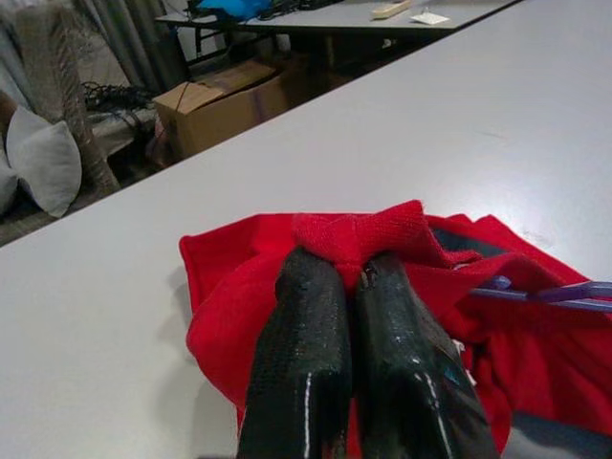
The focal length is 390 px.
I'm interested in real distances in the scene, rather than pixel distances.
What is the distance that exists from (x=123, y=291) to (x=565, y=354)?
289 mm

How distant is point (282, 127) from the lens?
51.8 centimetres

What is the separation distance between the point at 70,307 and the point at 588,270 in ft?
1.193

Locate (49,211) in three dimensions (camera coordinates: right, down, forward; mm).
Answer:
(-633, -42, 947)

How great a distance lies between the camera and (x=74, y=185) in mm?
979

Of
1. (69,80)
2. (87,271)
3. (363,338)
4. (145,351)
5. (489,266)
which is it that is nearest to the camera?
(363,338)

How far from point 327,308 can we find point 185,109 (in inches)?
45.88

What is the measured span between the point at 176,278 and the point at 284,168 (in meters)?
0.178

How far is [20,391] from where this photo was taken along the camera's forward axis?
0.243 meters

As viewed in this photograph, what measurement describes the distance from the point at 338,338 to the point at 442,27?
2.905ft

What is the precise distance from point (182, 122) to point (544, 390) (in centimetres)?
115.3

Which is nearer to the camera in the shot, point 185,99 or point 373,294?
point 373,294

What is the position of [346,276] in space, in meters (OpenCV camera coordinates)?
(0.007, 0.009, 0.078)

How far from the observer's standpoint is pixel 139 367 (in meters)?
0.242

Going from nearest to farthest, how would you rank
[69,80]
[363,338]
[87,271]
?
1. [363,338]
2. [87,271]
3. [69,80]

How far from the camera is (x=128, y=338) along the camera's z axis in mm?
262

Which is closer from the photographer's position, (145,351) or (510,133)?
(145,351)

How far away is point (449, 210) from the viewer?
0.319m

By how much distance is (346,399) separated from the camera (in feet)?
0.198

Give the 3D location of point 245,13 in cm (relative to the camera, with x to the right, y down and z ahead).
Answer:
(-20.2, -68.1, 122.9)

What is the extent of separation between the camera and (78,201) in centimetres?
100.4

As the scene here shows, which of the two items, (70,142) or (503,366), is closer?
(503,366)

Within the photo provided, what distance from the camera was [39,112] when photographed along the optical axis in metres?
1.055
